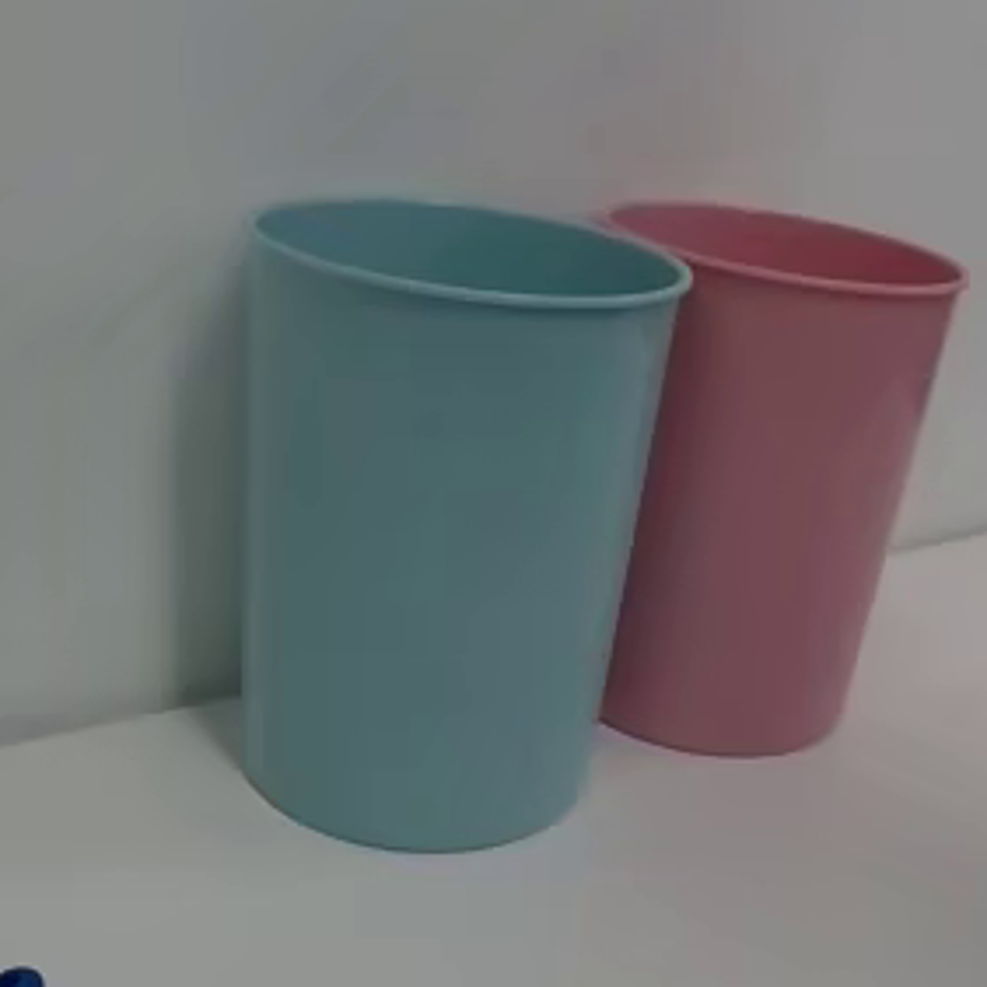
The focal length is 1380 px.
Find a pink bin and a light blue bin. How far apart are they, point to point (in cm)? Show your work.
Pink bin: at (796, 397), depth: about 56.1 cm
Light blue bin: at (446, 467), depth: about 46.8 cm
Difference in the image plane: about 13.9 cm
Depth difference = 56.1 - 46.8 = 9.3 cm
Straight-line distance = sqrt(difference in the image plane^2 + depth difference^2) = sqrt(13.9^2 + 9.3^2) = 16.7 cm
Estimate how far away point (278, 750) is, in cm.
54.3
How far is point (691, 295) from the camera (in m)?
0.550
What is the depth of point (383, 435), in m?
0.464
